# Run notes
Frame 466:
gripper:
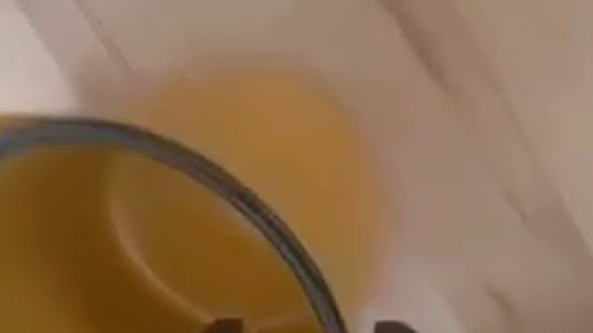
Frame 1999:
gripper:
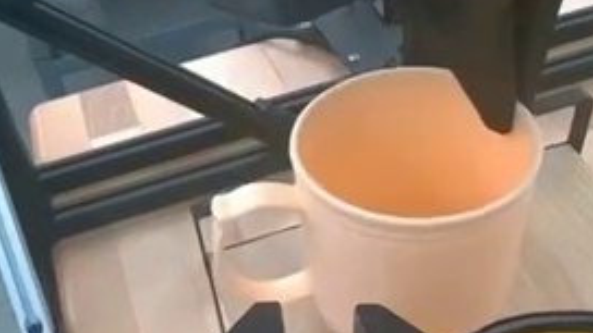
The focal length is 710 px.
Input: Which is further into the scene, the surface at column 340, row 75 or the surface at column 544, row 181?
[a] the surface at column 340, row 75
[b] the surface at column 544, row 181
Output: [a] the surface at column 340, row 75
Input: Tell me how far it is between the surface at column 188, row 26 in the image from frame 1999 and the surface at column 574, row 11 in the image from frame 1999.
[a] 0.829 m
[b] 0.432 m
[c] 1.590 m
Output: [c] 1.590 m
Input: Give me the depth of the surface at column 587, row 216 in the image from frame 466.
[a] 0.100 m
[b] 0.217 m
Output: [b] 0.217 m
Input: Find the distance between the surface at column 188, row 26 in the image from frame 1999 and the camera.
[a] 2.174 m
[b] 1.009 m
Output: [a] 2.174 m
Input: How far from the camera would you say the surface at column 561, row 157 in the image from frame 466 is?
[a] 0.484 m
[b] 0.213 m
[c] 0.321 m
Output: [b] 0.213 m
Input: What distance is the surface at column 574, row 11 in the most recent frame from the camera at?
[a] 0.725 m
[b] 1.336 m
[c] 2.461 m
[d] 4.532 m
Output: [a] 0.725 m
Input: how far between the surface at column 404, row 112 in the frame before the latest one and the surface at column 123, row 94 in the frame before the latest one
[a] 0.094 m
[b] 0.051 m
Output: [a] 0.094 m
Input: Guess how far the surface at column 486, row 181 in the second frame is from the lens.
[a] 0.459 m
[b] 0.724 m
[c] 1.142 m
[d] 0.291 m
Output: [d] 0.291 m
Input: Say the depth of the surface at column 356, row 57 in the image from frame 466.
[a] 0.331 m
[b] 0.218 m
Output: [b] 0.218 m
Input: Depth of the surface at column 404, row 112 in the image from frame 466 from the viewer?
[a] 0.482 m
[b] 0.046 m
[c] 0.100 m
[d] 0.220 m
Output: [d] 0.220 m
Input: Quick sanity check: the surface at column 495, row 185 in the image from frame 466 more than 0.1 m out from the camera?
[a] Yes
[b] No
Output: [a] Yes
